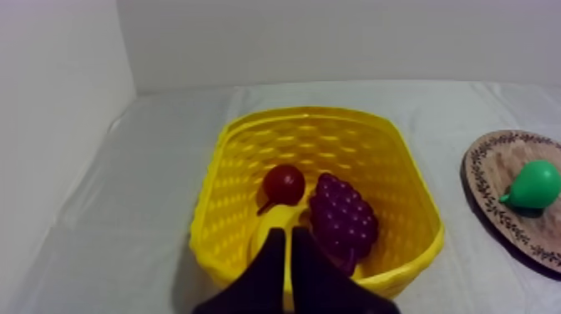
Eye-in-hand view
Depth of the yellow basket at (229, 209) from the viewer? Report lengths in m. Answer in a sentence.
The yellow basket at (229, 209) is at a depth of 0.312 m.

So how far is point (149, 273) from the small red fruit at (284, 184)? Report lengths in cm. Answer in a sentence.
Taking depth into account, point (149, 273) and the small red fruit at (284, 184) are 18.3 cm apart.

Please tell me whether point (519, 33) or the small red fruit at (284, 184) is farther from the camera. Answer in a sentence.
Of point (519, 33) and the small red fruit at (284, 184), the one with the larger depth is point (519, 33).

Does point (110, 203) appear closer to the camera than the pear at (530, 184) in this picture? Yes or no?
no

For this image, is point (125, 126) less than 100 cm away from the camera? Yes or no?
yes

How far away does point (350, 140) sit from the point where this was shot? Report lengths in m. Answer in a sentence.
From the viewpoint of this photo, point (350, 140) is 0.364 m away.

